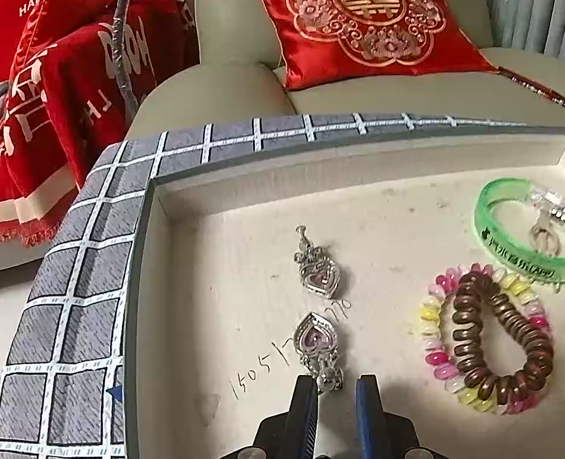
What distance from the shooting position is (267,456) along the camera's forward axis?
71mm

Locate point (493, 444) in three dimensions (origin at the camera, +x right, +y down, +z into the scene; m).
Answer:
(0.077, 0.078, 0.102)

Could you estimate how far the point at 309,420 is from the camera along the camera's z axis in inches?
3.45

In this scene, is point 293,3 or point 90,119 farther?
point 293,3

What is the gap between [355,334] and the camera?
0.145 meters

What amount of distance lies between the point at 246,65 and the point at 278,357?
641mm

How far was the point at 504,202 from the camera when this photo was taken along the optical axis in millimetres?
197

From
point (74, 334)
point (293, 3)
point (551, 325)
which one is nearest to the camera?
point (551, 325)

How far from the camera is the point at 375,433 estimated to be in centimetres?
7.8

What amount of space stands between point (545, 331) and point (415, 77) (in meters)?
0.567

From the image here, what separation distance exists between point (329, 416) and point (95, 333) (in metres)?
0.126

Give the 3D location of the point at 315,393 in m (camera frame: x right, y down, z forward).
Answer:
(0.009, 0.050, 0.104)

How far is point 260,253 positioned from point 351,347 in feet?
0.226

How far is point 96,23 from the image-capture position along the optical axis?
26.91 inches

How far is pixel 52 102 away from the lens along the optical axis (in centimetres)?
53.2

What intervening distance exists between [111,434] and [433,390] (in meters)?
0.138

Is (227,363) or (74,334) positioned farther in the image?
(74,334)

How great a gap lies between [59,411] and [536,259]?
0.798 feet

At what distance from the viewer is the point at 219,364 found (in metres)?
0.144

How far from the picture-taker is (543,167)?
222 mm

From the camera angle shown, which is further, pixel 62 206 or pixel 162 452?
pixel 62 206

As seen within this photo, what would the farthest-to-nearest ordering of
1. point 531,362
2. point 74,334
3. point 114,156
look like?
1. point 114,156
2. point 74,334
3. point 531,362

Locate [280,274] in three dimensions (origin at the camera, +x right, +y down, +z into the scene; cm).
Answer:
(-0.1, 2.1, 17.4)
